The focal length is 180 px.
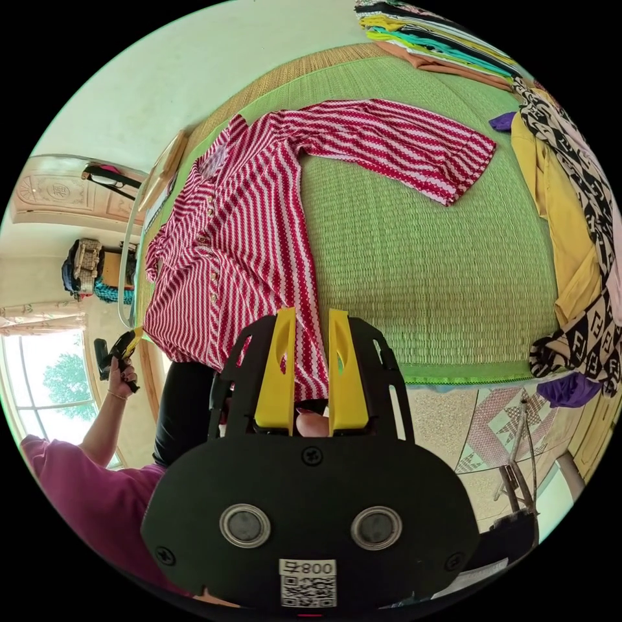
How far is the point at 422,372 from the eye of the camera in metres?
0.17

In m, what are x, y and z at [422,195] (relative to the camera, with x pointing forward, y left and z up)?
(0.164, -0.134, 0.145)

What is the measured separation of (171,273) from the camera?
42.4 centimetres

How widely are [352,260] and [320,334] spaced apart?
0.10 m

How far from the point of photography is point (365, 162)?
188 millimetres

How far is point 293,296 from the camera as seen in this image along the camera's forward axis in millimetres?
237

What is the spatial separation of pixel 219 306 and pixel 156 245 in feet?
1.76

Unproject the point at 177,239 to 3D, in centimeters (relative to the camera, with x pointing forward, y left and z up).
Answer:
(43.2, 40.7, 23.5)

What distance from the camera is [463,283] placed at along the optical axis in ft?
0.48

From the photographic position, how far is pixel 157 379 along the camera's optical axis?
97.97 inches

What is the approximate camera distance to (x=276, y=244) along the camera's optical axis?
0.25 metres

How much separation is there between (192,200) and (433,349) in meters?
0.64

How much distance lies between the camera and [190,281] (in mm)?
383

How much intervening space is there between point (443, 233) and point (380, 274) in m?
0.09

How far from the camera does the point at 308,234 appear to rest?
23.6 centimetres

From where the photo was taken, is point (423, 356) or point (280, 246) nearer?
point (423, 356)

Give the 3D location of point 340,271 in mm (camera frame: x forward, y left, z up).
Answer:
(217, -37, 55)

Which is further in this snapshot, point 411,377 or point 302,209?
point 302,209

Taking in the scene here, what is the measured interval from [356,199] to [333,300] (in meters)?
0.14

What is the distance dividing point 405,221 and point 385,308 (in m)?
0.11
